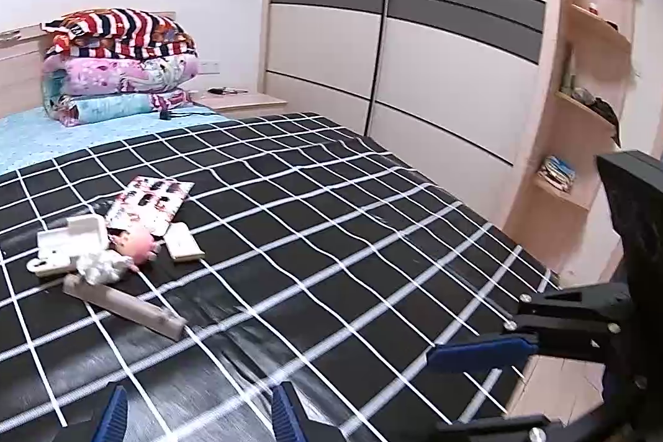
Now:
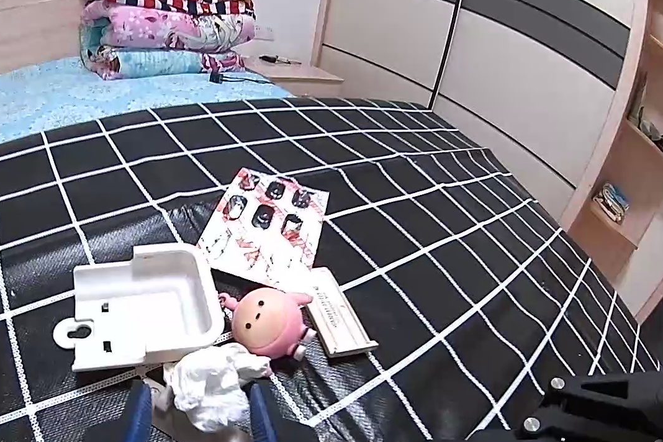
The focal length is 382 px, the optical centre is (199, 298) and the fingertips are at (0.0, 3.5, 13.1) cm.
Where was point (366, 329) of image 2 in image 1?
[203, 249]
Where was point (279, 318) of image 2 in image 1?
[138, 240]
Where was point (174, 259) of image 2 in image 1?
[87, 221]
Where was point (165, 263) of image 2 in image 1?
[83, 224]
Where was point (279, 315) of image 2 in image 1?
[138, 238]
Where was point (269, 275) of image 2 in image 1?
[143, 227]
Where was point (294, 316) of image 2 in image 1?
[147, 238]
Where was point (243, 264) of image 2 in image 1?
[128, 223]
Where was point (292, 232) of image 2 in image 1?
[161, 205]
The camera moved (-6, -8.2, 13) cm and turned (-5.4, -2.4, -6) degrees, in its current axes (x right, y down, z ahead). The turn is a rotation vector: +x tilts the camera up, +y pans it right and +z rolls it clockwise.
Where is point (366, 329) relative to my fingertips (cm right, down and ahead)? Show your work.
Same point in image 1: (203, 249)
Lens distortion: too large to triangulate
Depth by eye ≈ 17.4 cm
Right of the camera ≈ 8.1 cm
Down from the camera ≈ 1.5 cm
From the fingertips = (right, down, depth) − fingertips = (8.1, 1.5, 17.4) − (0.0, 3.5, 13.1) = (8.1, -2.0, 4.3) cm
If I closed now, would that point be between the fingertips? no
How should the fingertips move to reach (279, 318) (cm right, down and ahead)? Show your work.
Same point in image 1: (138, 240)
Lens distortion: small
Corrected for the turn = (138, 240) rotated by (5.4, 2.4, 6) degrees = (162, 198)
Parallax in y = 198 − 318 = -120 px
Pixels from centre = 198 − 298 = -100 px
Depth = (focal length × move down − pixels from centre × move ahead) ÷ parallax = (382 × (-8.2) − (-100) × 13) ÷ (-120) = (-3132.4 − (-1300)) ÷ (-120) = -1832.4 ÷ (-120) = 15.3 cm
Right of the camera = (x − centre x) × depth ÷ focal length = (279 − 199) × 15.3 ÷ 382 = 3.2 cm
Down from the camera = (y − centre y) × depth ÷ focal length = (318 − 298) × 15.3 ÷ 382 = 0.8 cm
From the fingertips = (right, down, depth) − fingertips = (3.2, 0.8, 15.3) − (0.0, 3.5, 13.1) = (3.2, -2.7, 2.2) cm
If I closed now, would that point be between the fingertips? no
